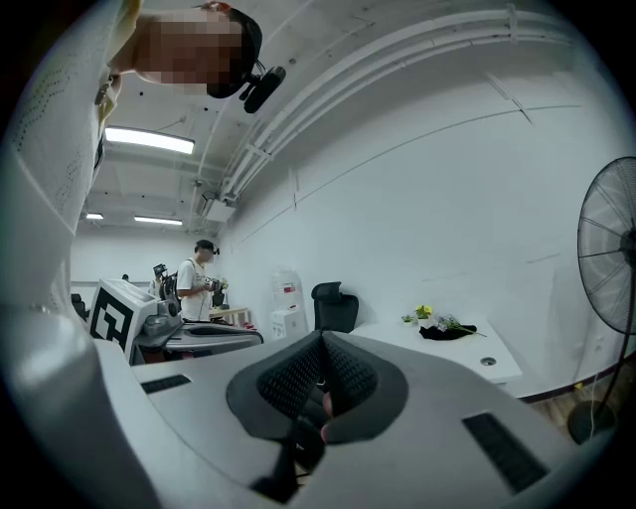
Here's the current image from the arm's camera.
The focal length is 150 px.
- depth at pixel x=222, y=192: 9.2 ft
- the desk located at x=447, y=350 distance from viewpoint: 1.8 ft
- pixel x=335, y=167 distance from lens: 5.6 ft
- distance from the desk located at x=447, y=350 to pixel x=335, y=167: 6.6 ft
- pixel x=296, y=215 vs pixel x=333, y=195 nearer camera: pixel x=333, y=195
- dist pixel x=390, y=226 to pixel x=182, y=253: 20.9 ft
